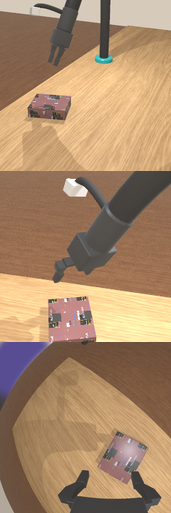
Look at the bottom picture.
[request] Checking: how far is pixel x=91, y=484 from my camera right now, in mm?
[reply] It's 315 mm away.
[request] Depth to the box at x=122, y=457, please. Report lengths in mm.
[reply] Its depth is about 254 mm.
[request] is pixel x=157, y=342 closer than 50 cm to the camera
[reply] No
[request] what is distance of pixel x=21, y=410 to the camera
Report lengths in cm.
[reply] Depth: 225.2 cm.
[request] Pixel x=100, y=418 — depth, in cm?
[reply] About 34.9 cm from the camera.
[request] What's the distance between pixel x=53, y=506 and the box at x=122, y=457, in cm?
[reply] It's about 43.4 cm.
